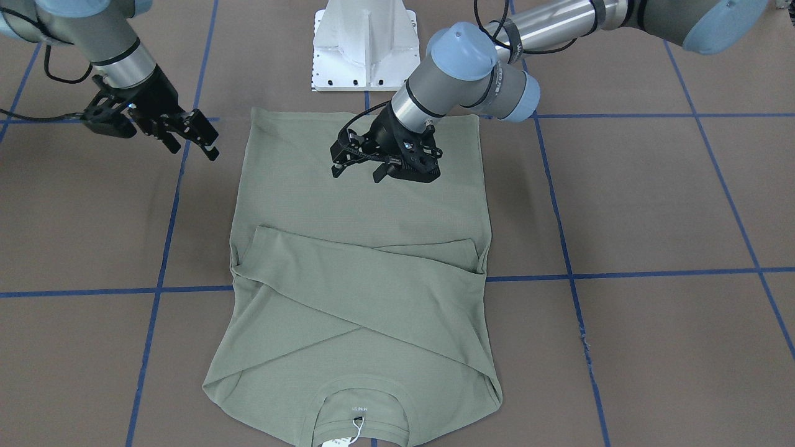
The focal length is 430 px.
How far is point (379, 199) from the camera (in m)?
0.913
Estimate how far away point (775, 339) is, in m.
0.819
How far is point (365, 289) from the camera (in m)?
0.821
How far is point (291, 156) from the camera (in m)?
0.941
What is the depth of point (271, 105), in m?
1.009
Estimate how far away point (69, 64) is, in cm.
102.4
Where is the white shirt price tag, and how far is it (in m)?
(340, 441), 0.714 m
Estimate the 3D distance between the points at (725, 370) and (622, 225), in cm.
32.1
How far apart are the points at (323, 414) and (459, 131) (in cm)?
65.5
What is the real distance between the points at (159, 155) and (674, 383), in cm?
112.0
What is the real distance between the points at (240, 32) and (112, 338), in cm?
77.2
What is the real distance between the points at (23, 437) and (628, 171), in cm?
125.5
